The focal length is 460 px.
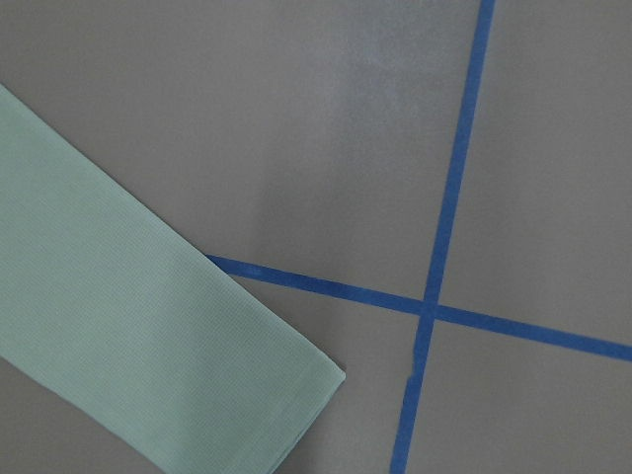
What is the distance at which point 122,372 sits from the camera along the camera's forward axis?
1.021 feet

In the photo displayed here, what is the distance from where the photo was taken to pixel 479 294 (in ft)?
1.000

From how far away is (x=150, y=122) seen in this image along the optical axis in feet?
1.075

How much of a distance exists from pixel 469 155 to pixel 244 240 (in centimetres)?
16.6

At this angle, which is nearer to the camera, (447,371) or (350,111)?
(447,371)

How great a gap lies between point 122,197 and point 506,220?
26.5cm

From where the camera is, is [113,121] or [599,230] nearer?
[599,230]

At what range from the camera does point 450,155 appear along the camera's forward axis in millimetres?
315

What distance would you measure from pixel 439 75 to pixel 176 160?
19.5cm

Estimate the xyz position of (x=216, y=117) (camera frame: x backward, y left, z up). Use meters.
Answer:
(-0.326, 0.072, 0.085)

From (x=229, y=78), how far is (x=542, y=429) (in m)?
0.319

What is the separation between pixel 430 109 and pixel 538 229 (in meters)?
0.110

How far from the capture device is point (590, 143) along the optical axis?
12.24 inches

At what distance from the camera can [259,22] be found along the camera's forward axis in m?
0.331

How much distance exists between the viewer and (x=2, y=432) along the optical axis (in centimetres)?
31.0

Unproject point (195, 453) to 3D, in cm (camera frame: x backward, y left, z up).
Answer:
(-30.4, 8.1, -14.5)

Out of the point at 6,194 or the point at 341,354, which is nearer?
the point at 341,354

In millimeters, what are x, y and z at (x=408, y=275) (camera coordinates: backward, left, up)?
(-308, -62, -27)

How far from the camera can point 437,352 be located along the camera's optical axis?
30.3 cm

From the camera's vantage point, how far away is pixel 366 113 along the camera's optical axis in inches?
12.63

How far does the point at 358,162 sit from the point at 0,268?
263 millimetres
